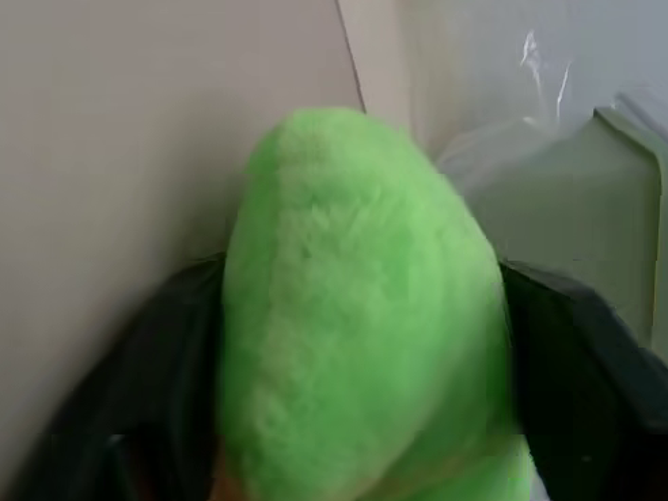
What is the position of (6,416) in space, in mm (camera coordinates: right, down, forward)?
(-38, 19, 61)

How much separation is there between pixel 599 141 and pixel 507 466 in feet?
1.069

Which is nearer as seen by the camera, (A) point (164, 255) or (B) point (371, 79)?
(A) point (164, 255)

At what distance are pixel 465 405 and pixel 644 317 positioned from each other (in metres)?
0.327

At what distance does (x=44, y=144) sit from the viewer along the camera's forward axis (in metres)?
0.068

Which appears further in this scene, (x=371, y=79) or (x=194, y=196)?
(x=371, y=79)

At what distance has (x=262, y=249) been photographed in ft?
0.252

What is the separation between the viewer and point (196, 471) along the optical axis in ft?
0.216

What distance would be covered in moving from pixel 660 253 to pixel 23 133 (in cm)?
35.2

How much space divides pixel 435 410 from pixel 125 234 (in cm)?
5.0

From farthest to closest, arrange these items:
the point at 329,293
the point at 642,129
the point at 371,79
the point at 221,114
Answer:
the point at 642,129, the point at 371,79, the point at 221,114, the point at 329,293

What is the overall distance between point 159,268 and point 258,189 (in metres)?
0.019

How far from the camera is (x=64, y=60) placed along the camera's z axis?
0.071 meters

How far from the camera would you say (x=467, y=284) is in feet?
0.260

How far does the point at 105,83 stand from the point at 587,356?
0.076m

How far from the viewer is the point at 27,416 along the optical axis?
6.3 cm

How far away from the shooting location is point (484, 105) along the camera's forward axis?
389 mm

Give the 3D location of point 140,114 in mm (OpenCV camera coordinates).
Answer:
(-30, -21, 81)

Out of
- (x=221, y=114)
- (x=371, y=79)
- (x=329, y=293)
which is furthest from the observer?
(x=371, y=79)

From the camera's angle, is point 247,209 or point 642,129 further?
point 642,129

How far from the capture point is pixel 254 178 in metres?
0.086

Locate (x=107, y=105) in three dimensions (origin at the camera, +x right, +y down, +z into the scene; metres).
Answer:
(-0.033, -0.022, 0.077)

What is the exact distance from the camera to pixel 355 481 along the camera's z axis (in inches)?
2.76
